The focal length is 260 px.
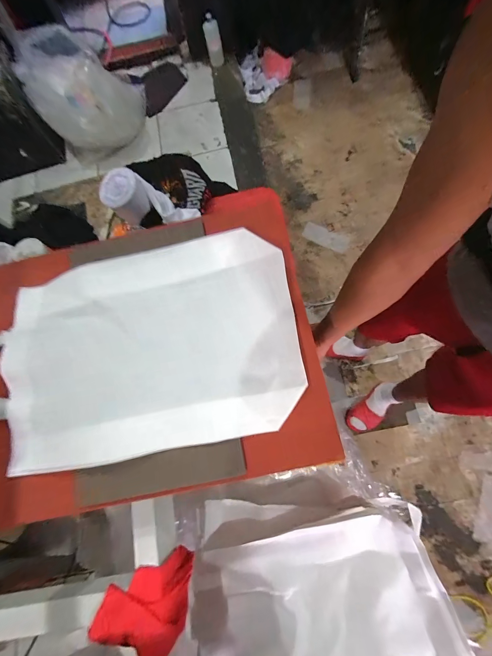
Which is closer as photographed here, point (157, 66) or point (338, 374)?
point (338, 374)

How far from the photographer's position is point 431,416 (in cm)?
115.5

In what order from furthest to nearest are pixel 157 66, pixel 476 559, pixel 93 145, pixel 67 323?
pixel 157 66 → pixel 93 145 → pixel 476 559 → pixel 67 323

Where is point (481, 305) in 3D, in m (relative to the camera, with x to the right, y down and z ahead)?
(0.402, -0.039, 0.445)

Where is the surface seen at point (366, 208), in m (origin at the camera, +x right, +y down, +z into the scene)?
(0.664, -0.655, 1.428)

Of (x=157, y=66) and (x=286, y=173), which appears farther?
(x=157, y=66)

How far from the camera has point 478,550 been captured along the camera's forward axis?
1.024 metres

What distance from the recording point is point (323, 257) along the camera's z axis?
54.94 inches

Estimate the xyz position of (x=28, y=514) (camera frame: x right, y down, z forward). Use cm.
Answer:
(-29.1, 25.0, 34.7)

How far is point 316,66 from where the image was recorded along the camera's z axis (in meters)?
1.923

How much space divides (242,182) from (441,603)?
1.755 meters

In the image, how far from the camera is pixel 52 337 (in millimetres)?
390

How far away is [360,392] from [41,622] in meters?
1.173

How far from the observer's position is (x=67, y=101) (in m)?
1.238

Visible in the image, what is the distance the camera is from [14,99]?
1188mm

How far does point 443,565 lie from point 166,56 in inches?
123.50

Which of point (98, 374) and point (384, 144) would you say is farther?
point (384, 144)

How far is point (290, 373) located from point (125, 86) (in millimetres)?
2134

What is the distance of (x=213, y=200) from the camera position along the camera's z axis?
1004 millimetres

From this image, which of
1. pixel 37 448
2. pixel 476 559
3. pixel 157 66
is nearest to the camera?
pixel 37 448

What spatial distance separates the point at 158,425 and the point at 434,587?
0.539 m

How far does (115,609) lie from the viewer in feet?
1.238

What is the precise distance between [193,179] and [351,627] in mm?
1259
